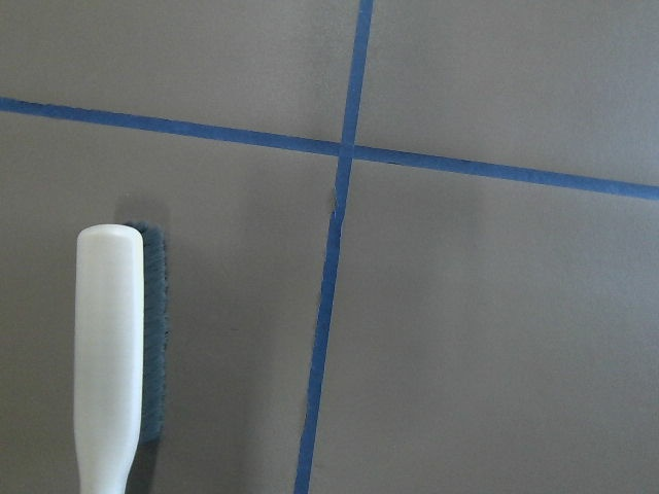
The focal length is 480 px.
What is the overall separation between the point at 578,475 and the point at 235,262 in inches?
11.37

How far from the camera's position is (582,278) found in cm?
34.8

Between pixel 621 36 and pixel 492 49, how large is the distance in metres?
0.100

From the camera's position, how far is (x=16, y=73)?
344 mm

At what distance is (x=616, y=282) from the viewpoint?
349 mm

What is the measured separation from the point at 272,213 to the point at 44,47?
20.6 cm

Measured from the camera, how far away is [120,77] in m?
0.346

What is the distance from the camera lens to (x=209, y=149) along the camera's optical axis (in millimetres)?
345

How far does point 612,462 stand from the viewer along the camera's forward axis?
340mm

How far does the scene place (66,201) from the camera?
0.340m

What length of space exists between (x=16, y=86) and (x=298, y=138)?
207mm

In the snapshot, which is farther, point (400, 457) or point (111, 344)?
point (400, 457)

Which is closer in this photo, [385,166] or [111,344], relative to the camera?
[111,344]

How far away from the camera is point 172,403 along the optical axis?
13.17 inches

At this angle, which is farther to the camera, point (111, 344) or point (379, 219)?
point (379, 219)

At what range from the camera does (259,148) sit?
1.137 feet

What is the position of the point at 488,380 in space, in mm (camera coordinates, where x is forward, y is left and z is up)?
(341, -113, -97)

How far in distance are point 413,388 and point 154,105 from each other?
276 millimetres

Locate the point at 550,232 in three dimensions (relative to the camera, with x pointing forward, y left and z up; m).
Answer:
(0.349, -0.161, 0.010)

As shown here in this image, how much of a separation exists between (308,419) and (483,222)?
189 millimetres

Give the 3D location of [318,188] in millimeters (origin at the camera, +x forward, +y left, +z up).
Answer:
(346, 9, 41)
